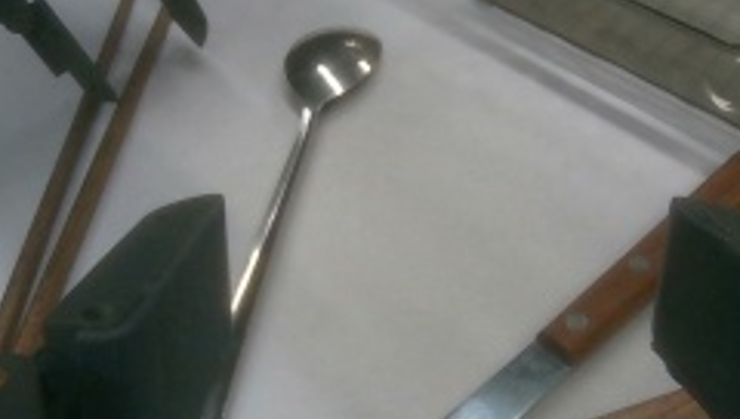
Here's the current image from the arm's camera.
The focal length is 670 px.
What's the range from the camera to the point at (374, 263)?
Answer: 213 millimeters
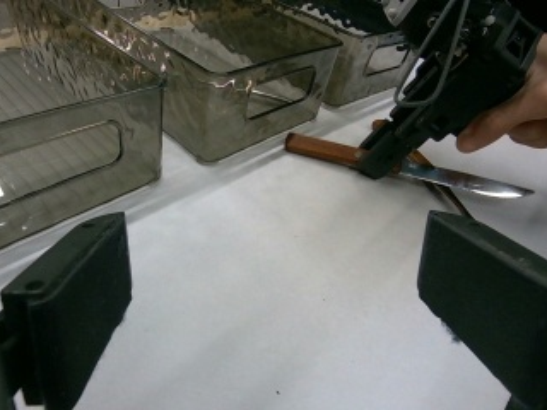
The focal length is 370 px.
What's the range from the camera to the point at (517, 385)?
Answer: 73 millimeters
